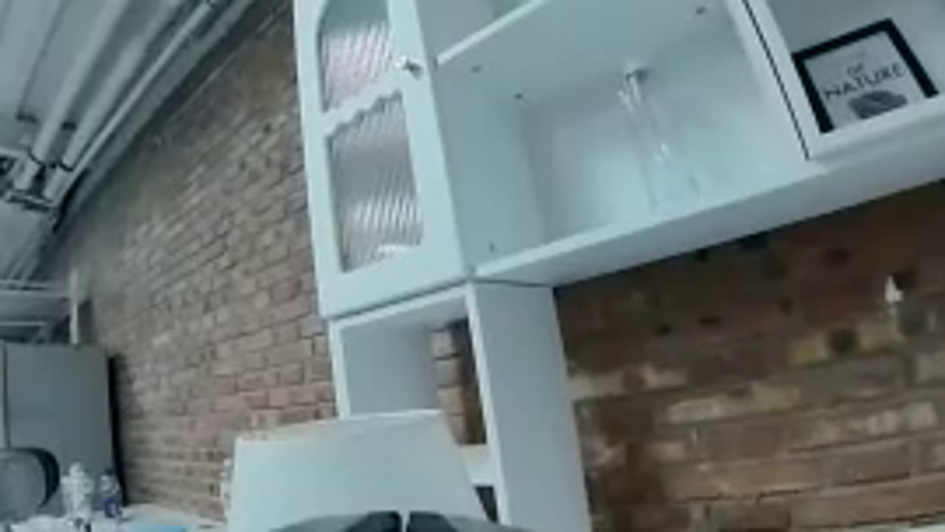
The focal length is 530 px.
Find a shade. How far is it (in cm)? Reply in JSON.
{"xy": [330, 470], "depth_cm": 28.8}
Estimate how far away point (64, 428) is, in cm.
212.6
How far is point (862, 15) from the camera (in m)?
0.550
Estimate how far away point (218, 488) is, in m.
1.675
